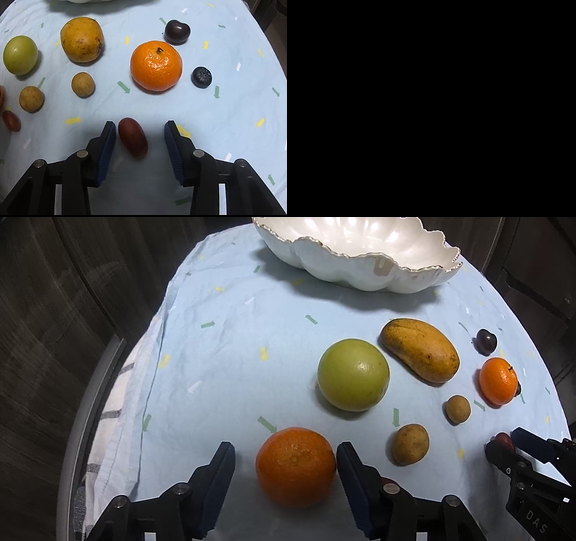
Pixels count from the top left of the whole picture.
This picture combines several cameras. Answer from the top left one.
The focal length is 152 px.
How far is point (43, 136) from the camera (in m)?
0.118
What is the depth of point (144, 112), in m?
0.132
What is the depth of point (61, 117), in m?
0.128
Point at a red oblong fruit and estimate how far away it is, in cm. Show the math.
Location: (133, 136)
Edges: (122, 143), (144, 132)
Size in the image = √((144 - 122)² + (143 - 132)²) = 25 px
True size ≈ 1.9 cm
Depth = focal length × true size / size in the image = 152 × 1.9 / 25 = 11.6 cm
